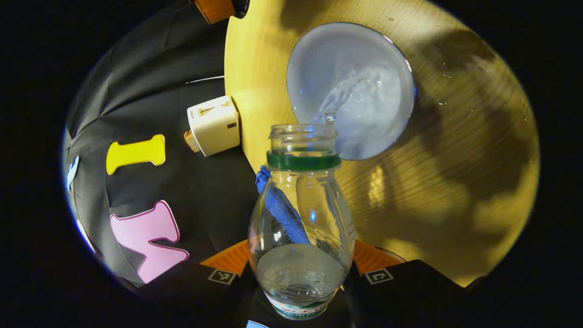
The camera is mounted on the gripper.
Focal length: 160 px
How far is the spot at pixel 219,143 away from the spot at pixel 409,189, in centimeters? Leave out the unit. 54.9
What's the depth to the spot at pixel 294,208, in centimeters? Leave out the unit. 7.9
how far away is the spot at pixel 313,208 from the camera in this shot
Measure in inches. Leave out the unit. 3.1
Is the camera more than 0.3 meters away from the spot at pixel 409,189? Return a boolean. false
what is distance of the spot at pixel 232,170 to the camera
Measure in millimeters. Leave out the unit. 544
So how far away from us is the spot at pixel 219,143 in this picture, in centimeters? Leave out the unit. 51.6
